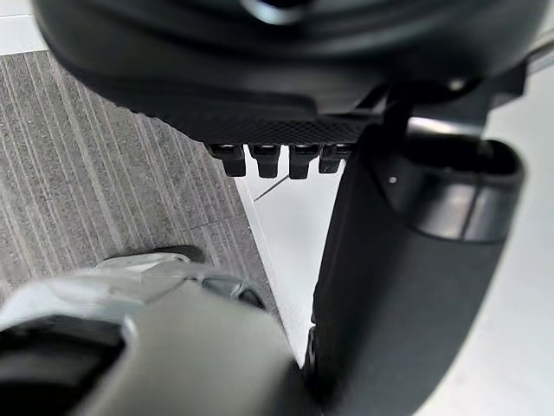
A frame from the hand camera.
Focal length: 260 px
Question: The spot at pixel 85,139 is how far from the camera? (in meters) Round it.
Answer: around 0.52 meters

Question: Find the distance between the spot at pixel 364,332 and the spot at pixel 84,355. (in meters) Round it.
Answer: around 0.06 meters

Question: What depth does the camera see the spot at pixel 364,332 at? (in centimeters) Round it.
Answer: around 5 centimeters

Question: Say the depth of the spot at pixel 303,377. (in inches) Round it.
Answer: around 3 inches

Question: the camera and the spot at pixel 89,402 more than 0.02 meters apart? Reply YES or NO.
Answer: YES

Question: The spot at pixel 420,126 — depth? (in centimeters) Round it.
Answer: around 4 centimeters

